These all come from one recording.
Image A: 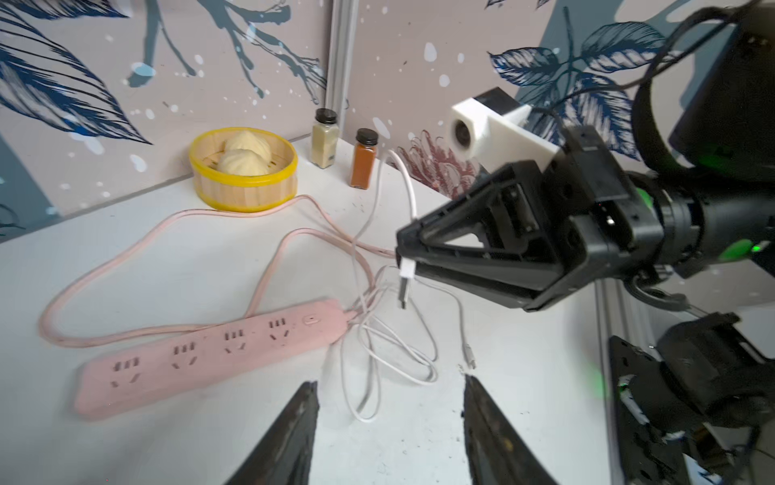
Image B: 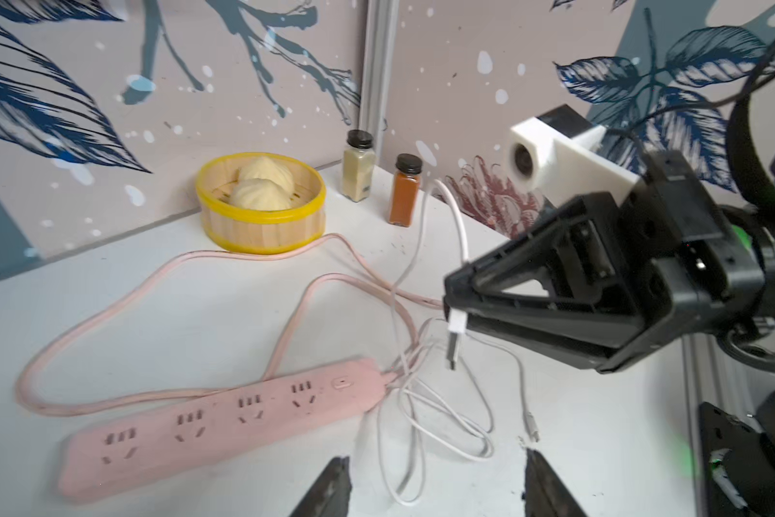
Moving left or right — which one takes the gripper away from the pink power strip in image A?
right

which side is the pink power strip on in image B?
left

